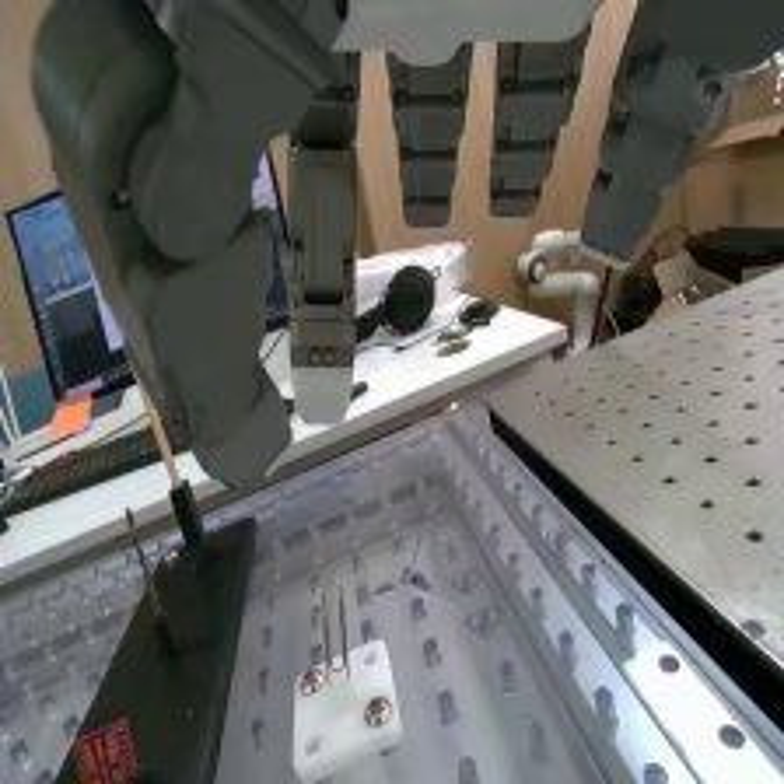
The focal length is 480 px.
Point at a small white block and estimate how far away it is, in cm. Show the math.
Pixel: (334, 733)
Edges: (294, 737), (394, 687)
Apparent size = √((394 - 294)² + (737 - 687)²) = 112 px
Actual size ≈ 3.9 cm
Distance = focal length × actual size / apparent size = 480 × 3.9 / 112 = 16.7 cm
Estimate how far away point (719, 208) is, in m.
2.679
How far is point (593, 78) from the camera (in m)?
2.689
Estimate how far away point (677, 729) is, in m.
0.146
